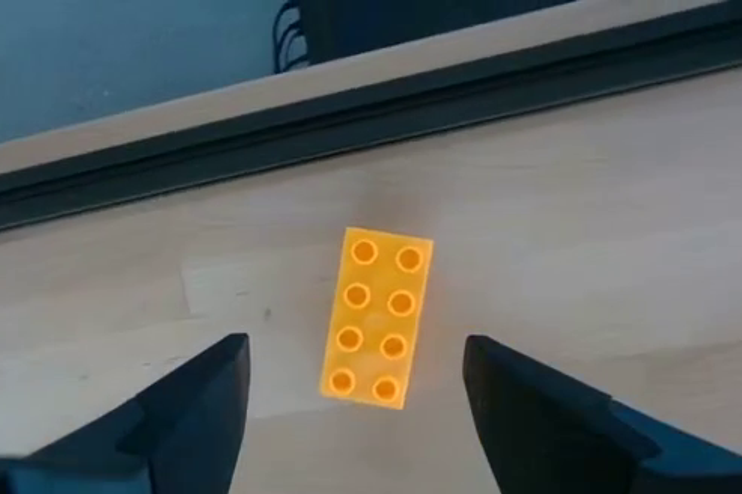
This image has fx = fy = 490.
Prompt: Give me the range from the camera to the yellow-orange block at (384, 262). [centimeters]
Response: 18

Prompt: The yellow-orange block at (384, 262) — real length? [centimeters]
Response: 6

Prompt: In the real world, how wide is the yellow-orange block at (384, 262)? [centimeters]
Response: 3

